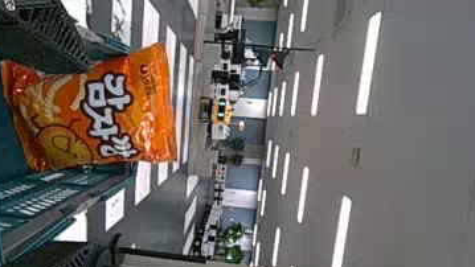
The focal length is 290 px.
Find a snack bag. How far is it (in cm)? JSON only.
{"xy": [94, 116], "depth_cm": 38.1}
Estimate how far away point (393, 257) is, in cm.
275.9
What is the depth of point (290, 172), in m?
7.851
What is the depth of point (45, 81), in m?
0.376
